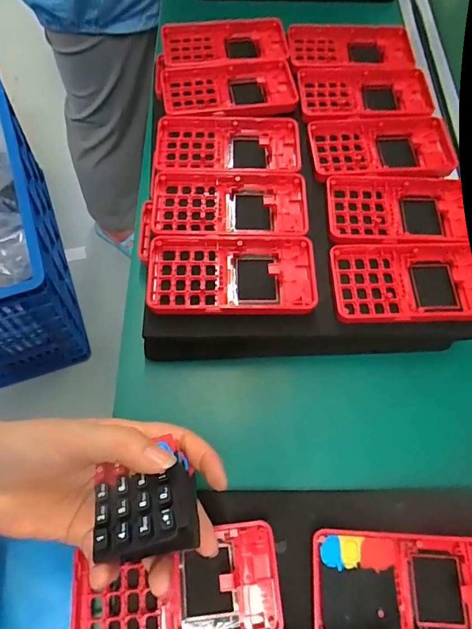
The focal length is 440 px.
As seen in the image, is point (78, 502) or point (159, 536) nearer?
point (159, 536)

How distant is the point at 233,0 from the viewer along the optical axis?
23.07 inches

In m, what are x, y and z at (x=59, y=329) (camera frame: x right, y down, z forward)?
(-0.378, 0.033, 0.931)

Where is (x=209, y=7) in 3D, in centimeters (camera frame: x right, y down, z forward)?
(-3.5, -41.3, 58.5)

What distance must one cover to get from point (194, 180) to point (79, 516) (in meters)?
0.26

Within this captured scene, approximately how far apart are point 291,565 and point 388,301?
194 millimetres

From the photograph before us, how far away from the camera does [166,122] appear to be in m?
0.39

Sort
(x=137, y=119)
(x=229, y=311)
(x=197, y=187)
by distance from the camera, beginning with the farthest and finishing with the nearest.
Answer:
(x=137, y=119) > (x=197, y=187) > (x=229, y=311)

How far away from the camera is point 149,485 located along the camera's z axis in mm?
228

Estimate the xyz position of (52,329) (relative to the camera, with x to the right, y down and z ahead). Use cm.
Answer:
(-38.8, 3.1, 92.1)

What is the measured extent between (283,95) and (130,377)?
0.30 metres

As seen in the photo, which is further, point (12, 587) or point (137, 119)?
point (137, 119)

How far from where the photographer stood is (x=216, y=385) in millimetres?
380

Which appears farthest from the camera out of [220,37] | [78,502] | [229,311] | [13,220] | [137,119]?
[13,220]

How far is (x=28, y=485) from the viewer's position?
0.796ft

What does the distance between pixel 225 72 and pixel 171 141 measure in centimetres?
10.3

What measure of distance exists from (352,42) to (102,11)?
392 mm

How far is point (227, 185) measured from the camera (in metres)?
0.37

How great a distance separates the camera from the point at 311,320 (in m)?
0.32

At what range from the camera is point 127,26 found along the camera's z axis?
0.69 m

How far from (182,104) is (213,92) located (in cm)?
3.7

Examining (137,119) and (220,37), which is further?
(137,119)

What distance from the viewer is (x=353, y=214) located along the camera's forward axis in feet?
1.19
